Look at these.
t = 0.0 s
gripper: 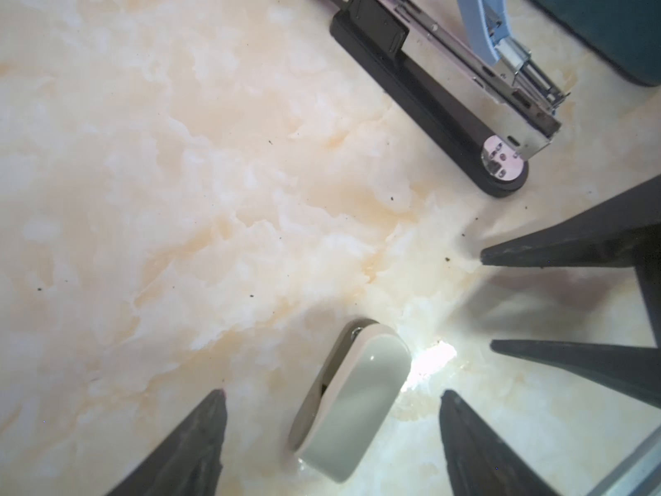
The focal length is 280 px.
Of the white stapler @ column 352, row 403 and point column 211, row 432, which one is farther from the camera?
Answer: The white stapler @ column 352, row 403.
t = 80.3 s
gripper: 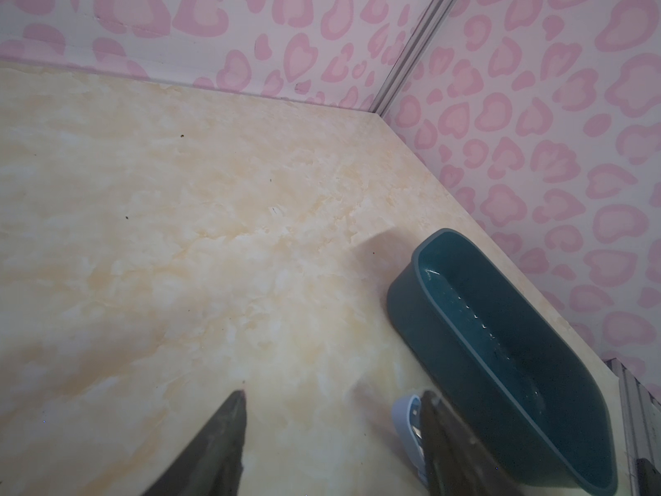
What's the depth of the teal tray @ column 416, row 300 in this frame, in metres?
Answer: 0.265m.
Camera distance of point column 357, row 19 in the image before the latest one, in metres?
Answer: 0.163m.
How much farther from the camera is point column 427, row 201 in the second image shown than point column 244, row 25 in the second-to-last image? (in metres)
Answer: 0.370m.
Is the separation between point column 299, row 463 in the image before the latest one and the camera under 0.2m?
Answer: Yep.
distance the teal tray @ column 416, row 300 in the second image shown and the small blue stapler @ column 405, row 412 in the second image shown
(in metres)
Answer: 0.096m.
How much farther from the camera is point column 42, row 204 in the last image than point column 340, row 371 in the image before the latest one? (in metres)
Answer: 0.089m.
